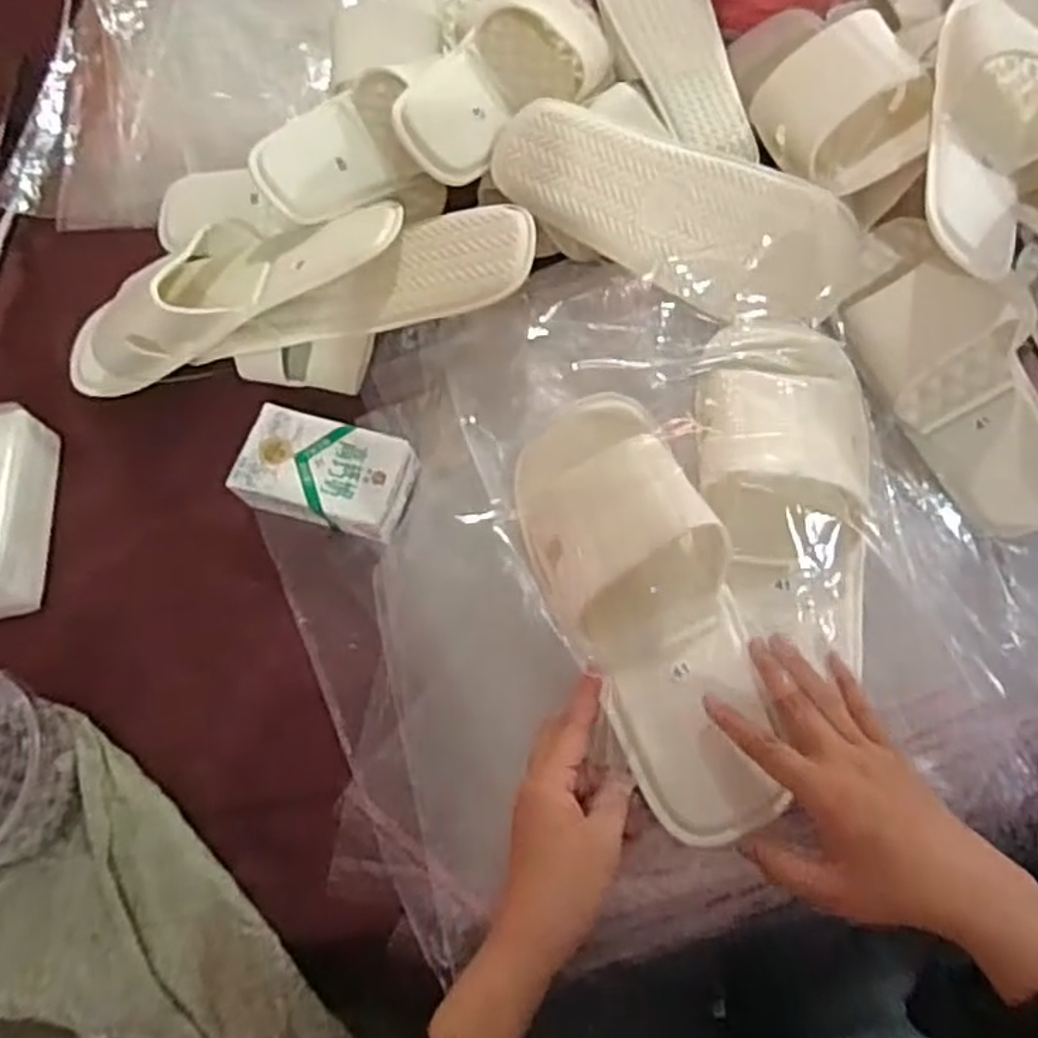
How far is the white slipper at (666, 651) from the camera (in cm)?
49.2
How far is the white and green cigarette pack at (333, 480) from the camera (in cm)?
57.0
